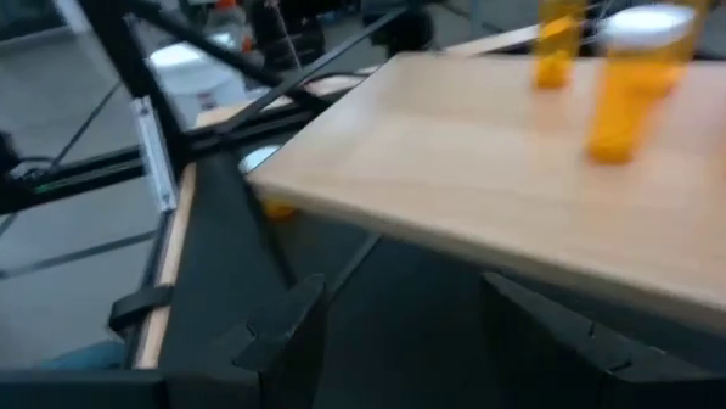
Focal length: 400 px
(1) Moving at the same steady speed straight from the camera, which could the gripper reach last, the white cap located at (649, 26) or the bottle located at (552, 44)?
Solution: the bottle
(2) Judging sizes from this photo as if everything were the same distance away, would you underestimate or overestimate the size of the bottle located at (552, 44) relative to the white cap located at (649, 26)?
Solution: underestimate
